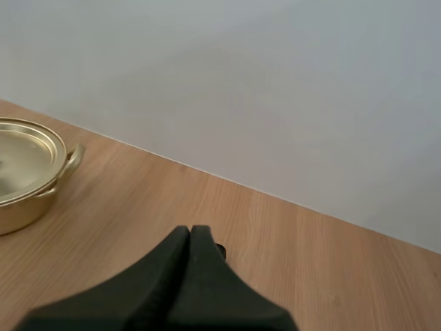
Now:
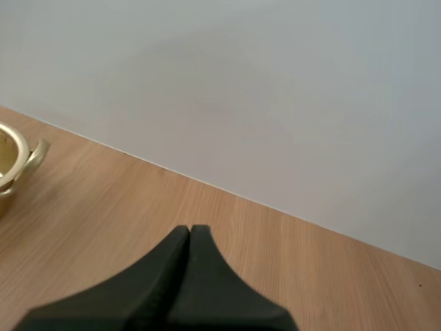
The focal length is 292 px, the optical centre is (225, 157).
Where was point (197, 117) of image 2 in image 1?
[215, 117]
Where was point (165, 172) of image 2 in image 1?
[186, 169]
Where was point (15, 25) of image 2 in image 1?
[49, 39]
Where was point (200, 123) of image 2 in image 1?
[218, 123]
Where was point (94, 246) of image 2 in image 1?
[126, 238]
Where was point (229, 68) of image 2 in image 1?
[244, 71]
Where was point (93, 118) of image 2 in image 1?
[119, 120]
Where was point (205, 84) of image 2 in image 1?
[222, 86]
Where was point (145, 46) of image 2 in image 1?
[165, 53]
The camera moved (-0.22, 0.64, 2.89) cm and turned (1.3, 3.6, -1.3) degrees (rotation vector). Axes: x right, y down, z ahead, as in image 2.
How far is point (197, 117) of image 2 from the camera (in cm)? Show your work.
Same point in image 1: (215, 117)
Lens distortion: small
With the camera's turn undone = (215, 117) rotated by (-1.3, -3.6, 1.3) degrees = (197, 123)
Shift in y = 123 − 117 = 6 px, too small to triangulate
Estimated depth ≈ 43.5 cm
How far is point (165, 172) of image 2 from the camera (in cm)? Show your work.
Same point in image 1: (186, 169)
Lens distortion: small
With the camera's turn undone = (186, 169) rotated by (-1.3, -3.6, 1.3) degrees = (167, 175)
Shift in y = 175 − 172 = 3 px, too small to triangulate
Estimated depth ≈ 49.0 cm
